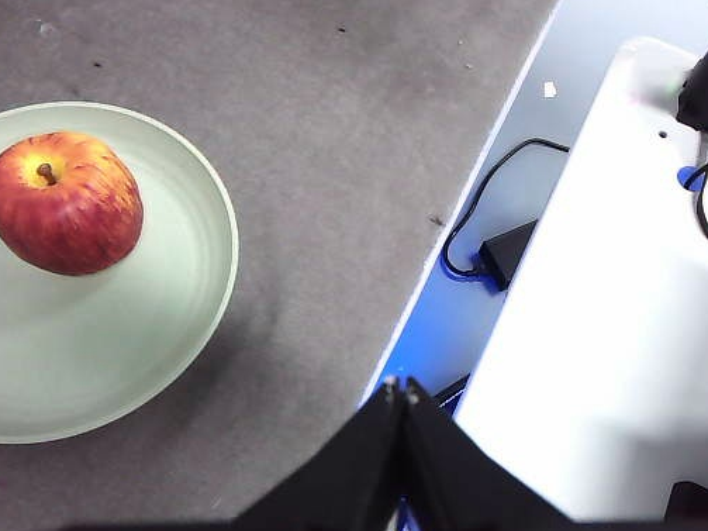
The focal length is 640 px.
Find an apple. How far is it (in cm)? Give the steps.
Position in the image: (62, 204)
Edges: (30, 136), (97, 271)
Span in pixels = √((97 - 30)² + (271 - 136)²) = 151 px
True span ≈ 7.4 cm
Depth = focal length × true span / span in pixels = 640 × 7.4 / 151 = 31.4 cm
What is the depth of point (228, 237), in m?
0.372
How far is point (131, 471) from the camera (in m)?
0.334
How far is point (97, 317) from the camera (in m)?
0.362
